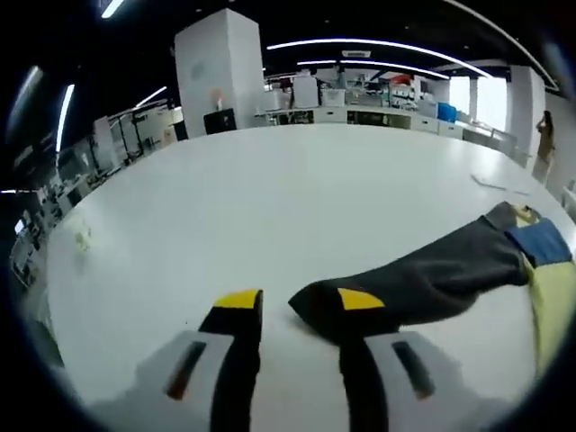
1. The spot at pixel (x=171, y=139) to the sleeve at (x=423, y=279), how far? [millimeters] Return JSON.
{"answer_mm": 5440}
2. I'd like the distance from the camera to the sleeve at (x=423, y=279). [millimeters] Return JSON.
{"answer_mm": 139}
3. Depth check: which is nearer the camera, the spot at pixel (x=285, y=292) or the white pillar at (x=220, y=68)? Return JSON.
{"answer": "spot at pixel (x=285, y=292)"}
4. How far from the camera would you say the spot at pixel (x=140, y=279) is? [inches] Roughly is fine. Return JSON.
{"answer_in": 7}
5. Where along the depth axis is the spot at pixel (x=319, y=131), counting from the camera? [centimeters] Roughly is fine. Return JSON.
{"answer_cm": 74}
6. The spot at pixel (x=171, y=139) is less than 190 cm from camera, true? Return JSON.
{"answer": false}
